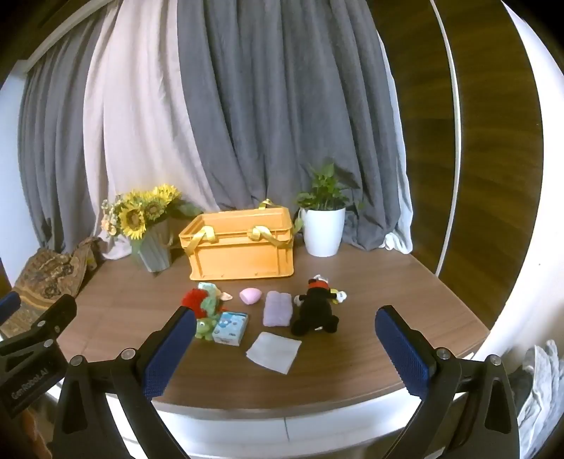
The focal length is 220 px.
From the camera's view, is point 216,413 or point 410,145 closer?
point 216,413

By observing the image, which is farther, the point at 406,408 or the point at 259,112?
the point at 259,112

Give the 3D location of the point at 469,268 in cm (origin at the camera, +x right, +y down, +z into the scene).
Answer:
(44.9, 6.1, 38.7)

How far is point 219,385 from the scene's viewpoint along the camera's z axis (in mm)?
293

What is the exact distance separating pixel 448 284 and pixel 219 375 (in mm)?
593

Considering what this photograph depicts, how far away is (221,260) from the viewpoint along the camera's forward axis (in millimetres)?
551

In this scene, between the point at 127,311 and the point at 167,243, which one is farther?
the point at 167,243

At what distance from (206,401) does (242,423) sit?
0.068m

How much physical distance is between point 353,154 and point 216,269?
534 millimetres

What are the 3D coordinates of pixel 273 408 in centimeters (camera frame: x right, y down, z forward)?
(-1.8, 24.7, 25.6)

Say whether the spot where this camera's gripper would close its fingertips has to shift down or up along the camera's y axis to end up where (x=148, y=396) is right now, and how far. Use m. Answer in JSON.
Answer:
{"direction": "down", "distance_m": 0.019}

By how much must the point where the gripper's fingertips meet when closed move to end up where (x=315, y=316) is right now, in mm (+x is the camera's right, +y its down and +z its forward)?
(55, 101, 262)

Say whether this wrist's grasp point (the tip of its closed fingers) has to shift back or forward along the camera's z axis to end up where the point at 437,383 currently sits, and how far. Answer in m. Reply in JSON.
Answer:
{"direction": "back", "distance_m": 0.081}

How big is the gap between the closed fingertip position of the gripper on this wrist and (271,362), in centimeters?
26.7

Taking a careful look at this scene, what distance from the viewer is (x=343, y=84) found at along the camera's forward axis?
0.529 metres

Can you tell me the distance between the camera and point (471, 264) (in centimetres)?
37.7

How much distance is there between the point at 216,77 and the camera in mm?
517

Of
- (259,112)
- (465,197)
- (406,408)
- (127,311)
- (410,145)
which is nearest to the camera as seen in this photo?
(406,408)

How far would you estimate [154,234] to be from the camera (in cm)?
56.5

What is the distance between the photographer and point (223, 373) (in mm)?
316

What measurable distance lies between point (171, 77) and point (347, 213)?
83.6cm

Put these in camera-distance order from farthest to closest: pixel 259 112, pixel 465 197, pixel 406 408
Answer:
pixel 259 112 → pixel 465 197 → pixel 406 408

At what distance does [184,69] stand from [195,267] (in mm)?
685

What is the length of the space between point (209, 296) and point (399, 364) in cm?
43.2

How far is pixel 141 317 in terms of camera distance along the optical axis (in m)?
0.428

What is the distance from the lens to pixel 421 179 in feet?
1.792

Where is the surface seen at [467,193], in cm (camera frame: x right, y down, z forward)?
(43.2, -11.7, 36.9)
